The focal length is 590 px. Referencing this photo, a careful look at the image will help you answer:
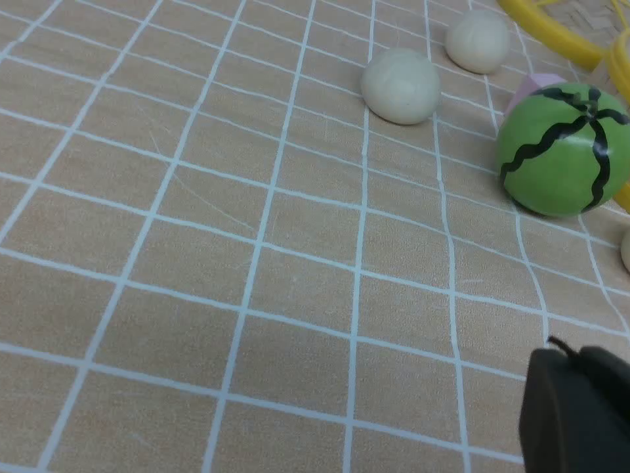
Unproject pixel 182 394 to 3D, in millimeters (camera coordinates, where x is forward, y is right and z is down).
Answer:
(212, -47, 56)

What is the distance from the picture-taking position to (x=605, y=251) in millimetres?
351

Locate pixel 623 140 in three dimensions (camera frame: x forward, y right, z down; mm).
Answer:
(308, 163, -51)

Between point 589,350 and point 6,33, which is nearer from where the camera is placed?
point 589,350

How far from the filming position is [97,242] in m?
0.247

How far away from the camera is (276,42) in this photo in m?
0.404

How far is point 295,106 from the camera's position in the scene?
1.173 ft

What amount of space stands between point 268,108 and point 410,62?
95 millimetres

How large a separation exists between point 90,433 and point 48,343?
1.48 inches

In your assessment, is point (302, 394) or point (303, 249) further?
point (303, 249)

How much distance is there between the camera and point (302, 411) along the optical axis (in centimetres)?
22.1

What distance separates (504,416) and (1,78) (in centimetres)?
28.2

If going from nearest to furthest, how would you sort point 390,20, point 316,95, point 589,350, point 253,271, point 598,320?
point 589,350 < point 253,271 < point 598,320 < point 316,95 < point 390,20

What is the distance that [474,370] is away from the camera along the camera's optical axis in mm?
257

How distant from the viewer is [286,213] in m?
0.291

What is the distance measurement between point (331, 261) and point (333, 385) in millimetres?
66

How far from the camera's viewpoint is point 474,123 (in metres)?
0.412

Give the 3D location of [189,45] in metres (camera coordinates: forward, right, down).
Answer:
(0.368, -0.076, -0.116)

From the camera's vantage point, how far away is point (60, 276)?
23.1 cm

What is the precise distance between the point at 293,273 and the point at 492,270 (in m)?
0.110

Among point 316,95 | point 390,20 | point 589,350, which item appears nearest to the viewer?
point 589,350

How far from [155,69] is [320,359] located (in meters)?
0.198

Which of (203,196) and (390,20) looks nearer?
(203,196)
